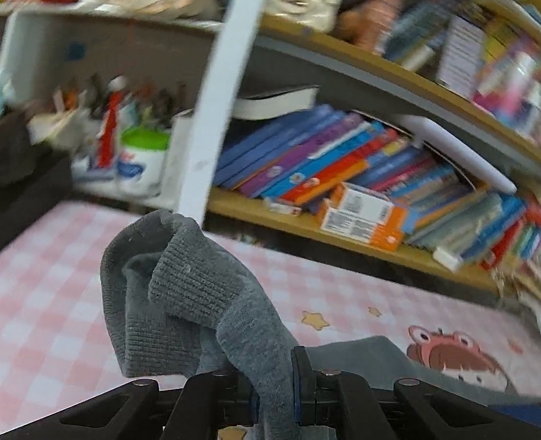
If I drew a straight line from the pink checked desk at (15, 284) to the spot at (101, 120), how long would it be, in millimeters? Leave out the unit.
391
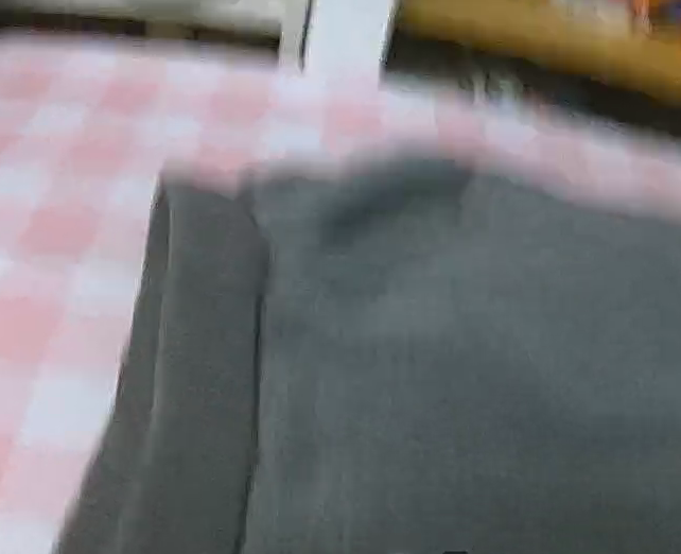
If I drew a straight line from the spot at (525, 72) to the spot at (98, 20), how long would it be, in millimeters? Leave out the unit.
246
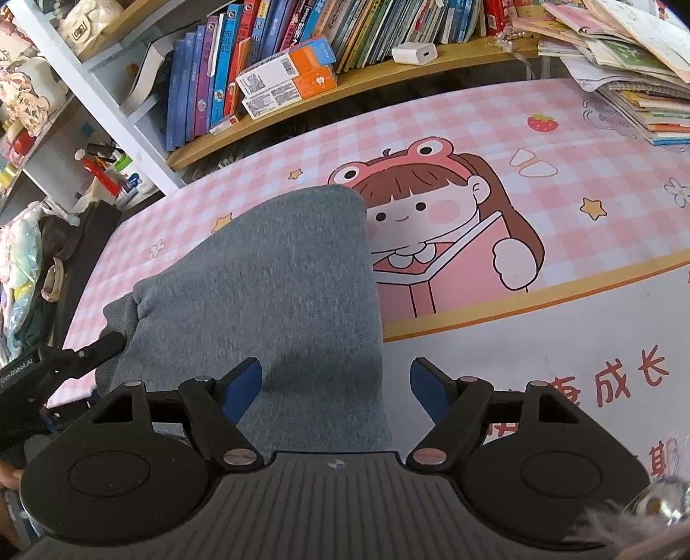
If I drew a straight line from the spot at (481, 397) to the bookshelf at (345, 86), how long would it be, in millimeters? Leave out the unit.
441
